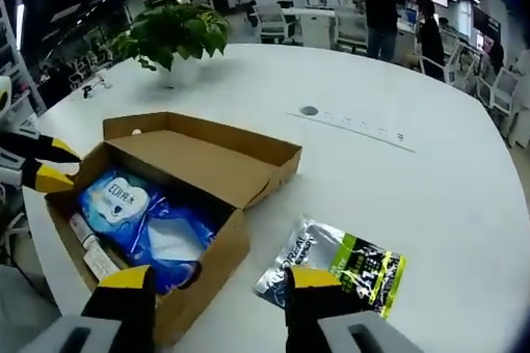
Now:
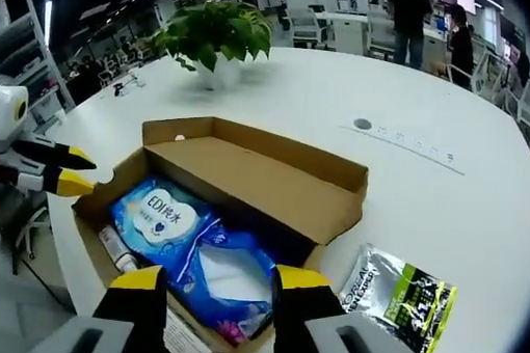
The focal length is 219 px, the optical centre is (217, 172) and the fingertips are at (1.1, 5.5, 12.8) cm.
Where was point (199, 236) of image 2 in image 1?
[147, 212]
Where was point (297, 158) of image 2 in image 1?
[236, 142]
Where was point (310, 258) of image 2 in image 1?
[229, 220]
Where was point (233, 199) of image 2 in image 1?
[176, 180]
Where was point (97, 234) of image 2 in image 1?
[67, 220]
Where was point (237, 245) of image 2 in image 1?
[176, 216]
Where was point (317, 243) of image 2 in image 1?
[236, 208]
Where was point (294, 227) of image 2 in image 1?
[221, 197]
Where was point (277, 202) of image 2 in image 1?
[209, 179]
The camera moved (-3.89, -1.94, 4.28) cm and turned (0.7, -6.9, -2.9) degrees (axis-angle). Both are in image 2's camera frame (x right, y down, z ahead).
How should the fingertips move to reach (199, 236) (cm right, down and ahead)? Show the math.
Same point in image 1: (147, 212)
Lens distortion: too large to triangulate
Depth by eye ≈ 23.2 cm
Right of the camera ≈ -2.1 cm
Down from the camera ≈ 7.0 cm
Offset = (right, down, depth) - fingertips = (-2.1, 7.0, 23.2) - (1.1, 5.5, 12.8) = (-3.2, 1.5, 10.4) cm
Between the fingers? no
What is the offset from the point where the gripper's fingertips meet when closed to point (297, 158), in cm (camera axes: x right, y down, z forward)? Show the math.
Same point in image 1: (236, 142)
Lens distortion: too large to triangulate
Depth by eye ≈ 31.2 cm
Right of the camera ≈ 11.9 cm
Down from the camera ≈ -2.1 cm
Offset = (right, down, depth) - fingertips = (11.9, -2.1, 31.2) - (1.1, 5.5, 12.8) = (10.8, -7.6, 18.4) cm
Between the fingers? no
